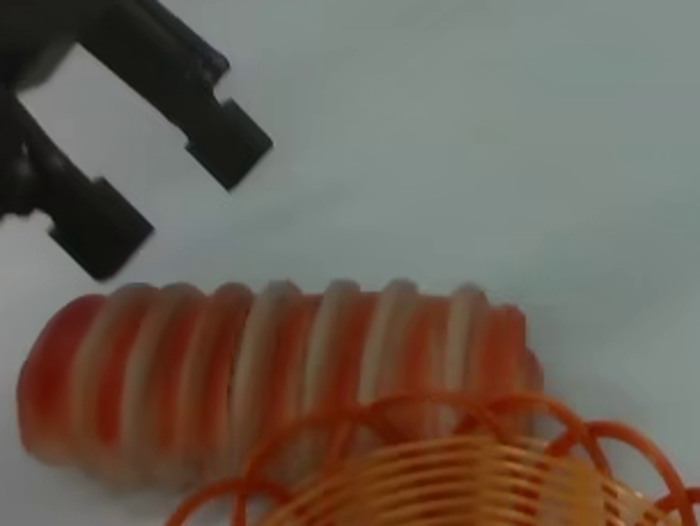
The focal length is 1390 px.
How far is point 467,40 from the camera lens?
54.3 cm

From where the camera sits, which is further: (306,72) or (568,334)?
(306,72)

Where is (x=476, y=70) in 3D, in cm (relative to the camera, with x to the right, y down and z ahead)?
(4.8, -7.3, 52.6)

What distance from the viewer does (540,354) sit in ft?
1.326

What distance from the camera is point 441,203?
18.45 inches

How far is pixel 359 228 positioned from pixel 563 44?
0.121m

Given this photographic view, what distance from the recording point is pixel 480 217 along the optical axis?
1.501 feet

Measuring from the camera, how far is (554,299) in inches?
16.54

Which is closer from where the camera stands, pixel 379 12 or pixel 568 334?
pixel 568 334

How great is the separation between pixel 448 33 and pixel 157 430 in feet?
0.766

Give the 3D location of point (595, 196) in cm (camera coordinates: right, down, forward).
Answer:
(8.1, -2.2, 45.3)

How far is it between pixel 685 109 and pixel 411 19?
0.439 ft

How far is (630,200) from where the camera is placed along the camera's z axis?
447 mm

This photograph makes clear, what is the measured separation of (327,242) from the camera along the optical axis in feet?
1.530

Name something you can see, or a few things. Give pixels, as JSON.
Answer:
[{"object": "loaf", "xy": [267, 368]}]

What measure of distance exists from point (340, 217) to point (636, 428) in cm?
14.3

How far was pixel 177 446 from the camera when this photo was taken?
385 mm
